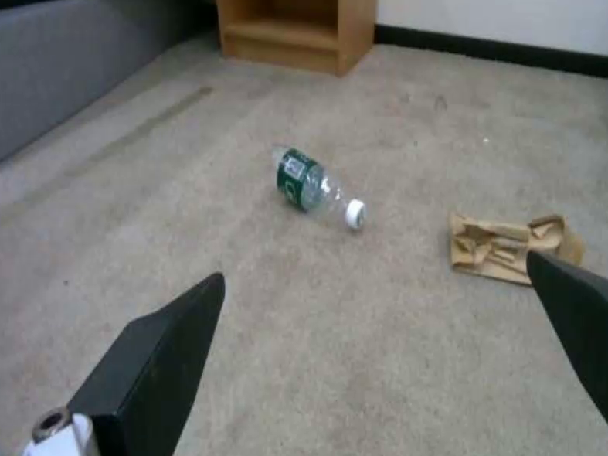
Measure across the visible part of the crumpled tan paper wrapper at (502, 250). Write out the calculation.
Real size ≈ 17.3 cm
Edges: (450, 250), (583, 250)
Size in the image = 583 - 450 = 133 px
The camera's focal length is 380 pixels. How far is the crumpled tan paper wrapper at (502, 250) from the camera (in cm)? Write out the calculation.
Depth = focal length × real size / size in the image = 380 × 17.3 / 133 = 49.4 cm
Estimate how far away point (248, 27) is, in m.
1.14
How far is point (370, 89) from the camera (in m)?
1.01
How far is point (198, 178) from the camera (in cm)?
68.6
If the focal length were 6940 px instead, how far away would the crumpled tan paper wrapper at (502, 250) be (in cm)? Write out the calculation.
Depth = focal length × real size / size in the image = 6940 × 17.3 / 133 = 902.7 cm
